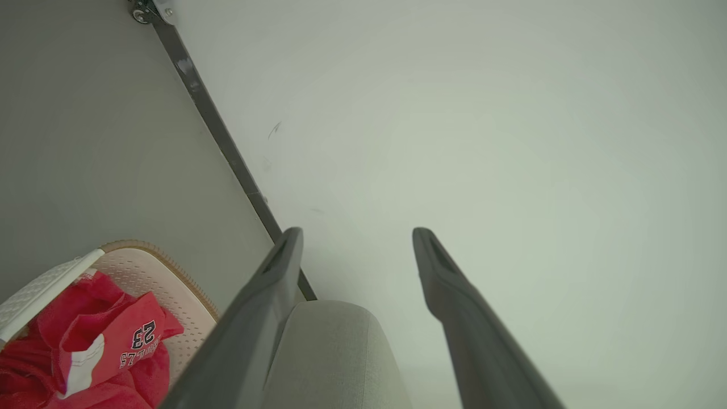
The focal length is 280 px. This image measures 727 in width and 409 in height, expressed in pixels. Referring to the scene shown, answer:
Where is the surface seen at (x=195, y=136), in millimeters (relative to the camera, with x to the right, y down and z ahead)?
(-435, -211, 701)

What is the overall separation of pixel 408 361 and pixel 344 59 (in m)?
1.269

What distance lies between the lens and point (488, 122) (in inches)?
27.32

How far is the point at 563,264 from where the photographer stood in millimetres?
900

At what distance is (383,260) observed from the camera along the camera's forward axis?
971mm

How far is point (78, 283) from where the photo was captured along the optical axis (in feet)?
1.111

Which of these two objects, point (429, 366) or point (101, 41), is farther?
point (429, 366)

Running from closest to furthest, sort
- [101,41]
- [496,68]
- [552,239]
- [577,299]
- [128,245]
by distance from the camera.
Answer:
[128,245], [101,41], [496,68], [552,239], [577,299]

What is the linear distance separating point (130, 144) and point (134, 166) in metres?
0.044

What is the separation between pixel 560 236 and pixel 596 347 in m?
0.684

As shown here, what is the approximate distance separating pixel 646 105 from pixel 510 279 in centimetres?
61.7

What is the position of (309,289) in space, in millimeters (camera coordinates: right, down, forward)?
(-212, 286, 1075)

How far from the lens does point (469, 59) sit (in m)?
0.626

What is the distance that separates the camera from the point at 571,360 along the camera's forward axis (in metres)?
1.184

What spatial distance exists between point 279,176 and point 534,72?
717mm

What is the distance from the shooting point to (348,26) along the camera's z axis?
608 millimetres

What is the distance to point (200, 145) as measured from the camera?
0.712 metres

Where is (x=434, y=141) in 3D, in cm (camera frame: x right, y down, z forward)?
(18.9, -20.3, 73.0)

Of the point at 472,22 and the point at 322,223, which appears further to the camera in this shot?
the point at 322,223

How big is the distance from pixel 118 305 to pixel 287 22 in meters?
0.634

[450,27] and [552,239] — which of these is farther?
[552,239]

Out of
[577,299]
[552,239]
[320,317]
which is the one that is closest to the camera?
[320,317]

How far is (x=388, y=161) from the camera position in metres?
0.770
